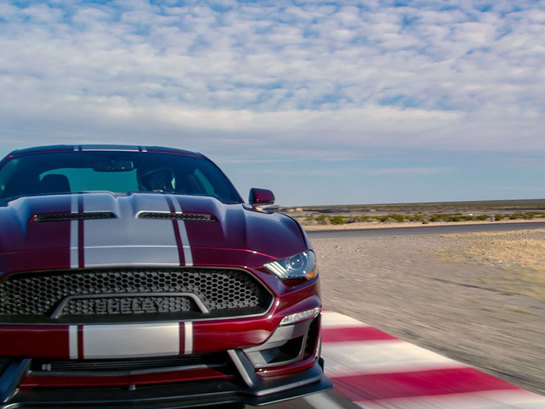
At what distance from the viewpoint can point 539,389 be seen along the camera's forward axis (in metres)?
4.19

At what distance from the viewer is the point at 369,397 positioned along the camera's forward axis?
3805 millimetres

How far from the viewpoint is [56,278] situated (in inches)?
114

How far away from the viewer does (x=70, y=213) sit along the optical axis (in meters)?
3.36

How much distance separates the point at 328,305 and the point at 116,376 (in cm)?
510

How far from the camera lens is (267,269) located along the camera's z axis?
3242 mm

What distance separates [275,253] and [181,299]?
22.3 inches

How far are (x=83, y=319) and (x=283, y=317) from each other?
0.90 meters

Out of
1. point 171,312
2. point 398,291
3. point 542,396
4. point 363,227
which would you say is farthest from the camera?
point 363,227

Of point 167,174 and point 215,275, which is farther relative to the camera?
point 167,174

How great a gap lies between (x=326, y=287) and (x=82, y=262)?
7169 millimetres

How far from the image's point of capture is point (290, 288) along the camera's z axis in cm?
329

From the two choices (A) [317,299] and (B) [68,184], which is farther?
(B) [68,184]

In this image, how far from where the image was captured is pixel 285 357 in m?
3.26

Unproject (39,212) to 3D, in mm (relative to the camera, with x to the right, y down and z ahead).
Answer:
(-1139, 39, 3368)

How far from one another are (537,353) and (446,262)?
8989mm

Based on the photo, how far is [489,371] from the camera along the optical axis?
15.1ft

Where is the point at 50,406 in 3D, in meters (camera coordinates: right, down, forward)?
(-0.89, 0.81, 2.74)

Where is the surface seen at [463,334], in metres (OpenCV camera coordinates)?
(1.63, 1.12, 6.07)

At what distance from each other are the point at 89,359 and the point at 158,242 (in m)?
0.60

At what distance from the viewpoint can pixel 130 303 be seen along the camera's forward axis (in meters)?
2.93

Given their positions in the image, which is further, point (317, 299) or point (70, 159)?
point (70, 159)

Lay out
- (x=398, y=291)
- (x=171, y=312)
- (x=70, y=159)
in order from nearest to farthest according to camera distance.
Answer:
(x=171, y=312) → (x=70, y=159) → (x=398, y=291)
